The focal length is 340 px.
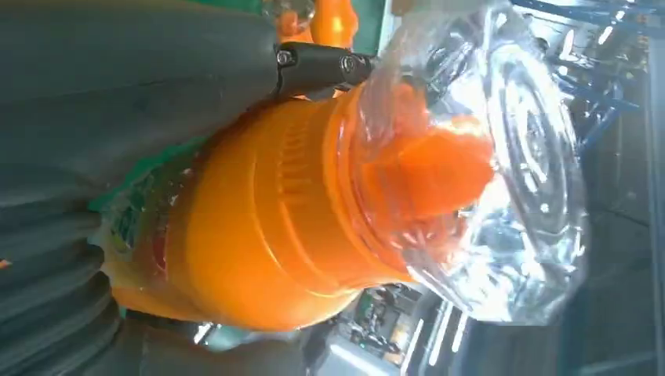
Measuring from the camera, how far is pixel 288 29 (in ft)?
1.303

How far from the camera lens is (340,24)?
0.467m

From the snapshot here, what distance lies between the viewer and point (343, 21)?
0.469m
